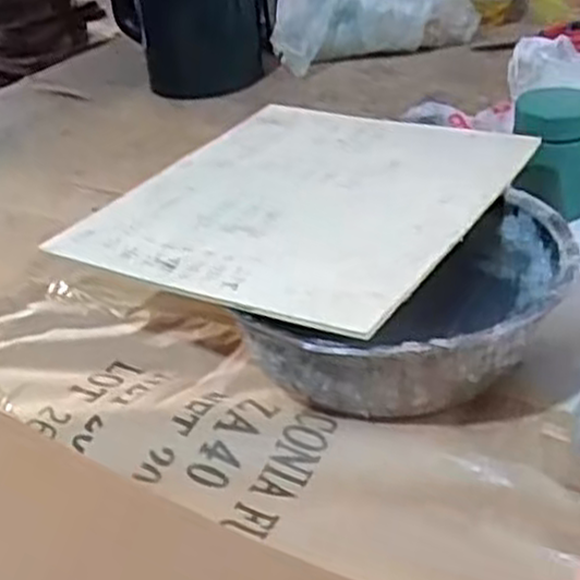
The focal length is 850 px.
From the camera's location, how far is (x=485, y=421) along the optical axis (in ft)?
1.635

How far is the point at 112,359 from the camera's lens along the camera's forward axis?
57.9 centimetres

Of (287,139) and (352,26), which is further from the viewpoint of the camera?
(352,26)

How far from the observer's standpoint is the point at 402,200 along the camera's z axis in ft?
1.854

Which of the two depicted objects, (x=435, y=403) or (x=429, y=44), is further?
(x=429, y=44)

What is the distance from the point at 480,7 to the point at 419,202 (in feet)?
2.447

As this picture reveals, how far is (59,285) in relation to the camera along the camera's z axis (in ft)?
2.224

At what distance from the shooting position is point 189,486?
47.2 cm

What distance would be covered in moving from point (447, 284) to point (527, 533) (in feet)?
0.560

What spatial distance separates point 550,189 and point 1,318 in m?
0.433

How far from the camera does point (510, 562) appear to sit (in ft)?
1.326

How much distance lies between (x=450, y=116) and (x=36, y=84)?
613 millimetres

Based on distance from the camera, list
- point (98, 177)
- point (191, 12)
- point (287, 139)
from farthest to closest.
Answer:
point (191, 12), point (98, 177), point (287, 139)

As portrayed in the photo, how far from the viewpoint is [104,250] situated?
1.764 ft

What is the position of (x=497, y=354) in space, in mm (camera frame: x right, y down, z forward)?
(113, 35, 465)

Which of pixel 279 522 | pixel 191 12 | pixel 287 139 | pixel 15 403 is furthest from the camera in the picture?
pixel 191 12

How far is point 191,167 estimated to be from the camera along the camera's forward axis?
0.643 meters

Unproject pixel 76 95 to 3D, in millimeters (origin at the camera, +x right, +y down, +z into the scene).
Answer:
(-277, -253, 1109)

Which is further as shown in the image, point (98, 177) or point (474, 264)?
point (98, 177)

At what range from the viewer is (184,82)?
3.541ft

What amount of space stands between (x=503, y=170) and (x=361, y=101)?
1.505ft

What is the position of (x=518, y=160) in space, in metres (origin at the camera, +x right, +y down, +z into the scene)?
(0.165, -0.093, 0.616)

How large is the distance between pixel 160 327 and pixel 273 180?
0.132m
